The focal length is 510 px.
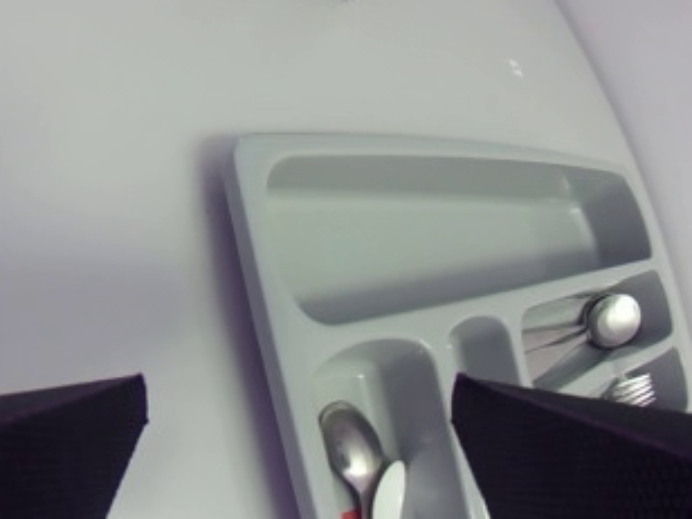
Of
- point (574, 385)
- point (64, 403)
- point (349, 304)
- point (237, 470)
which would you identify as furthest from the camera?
point (574, 385)

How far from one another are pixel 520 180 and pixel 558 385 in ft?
0.445

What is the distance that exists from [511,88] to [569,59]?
0.228m

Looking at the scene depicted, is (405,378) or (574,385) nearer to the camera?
(405,378)

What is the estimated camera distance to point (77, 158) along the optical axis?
187mm

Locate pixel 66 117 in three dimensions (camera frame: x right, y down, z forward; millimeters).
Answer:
(-118, -61, 188)

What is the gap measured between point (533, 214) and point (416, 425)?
22.1cm

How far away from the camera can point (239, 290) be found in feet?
0.698

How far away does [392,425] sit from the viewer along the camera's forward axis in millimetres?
225

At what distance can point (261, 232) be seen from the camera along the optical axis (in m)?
0.190

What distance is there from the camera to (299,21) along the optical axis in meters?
0.295

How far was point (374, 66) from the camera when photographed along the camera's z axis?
1.054 feet

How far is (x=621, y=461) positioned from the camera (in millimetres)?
58

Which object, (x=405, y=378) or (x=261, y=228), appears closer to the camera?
(x=261, y=228)

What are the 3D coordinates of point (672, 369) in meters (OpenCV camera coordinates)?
(0.276, 0.091, 0.359)

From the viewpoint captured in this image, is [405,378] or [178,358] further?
[405,378]

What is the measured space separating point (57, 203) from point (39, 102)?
4.9 cm

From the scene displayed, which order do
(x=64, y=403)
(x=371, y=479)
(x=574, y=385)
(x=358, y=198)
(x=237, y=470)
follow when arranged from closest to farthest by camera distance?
(x=64, y=403) < (x=237, y=470) < (x=371, y=479) < (x=358, y=198) < (x=574, y=385)

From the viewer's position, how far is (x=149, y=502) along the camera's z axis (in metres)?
0.162

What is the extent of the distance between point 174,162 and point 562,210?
12.73 inches

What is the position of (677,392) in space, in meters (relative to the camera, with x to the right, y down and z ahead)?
(0.279, 0.110, 0.353)

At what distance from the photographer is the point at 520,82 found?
0.456m
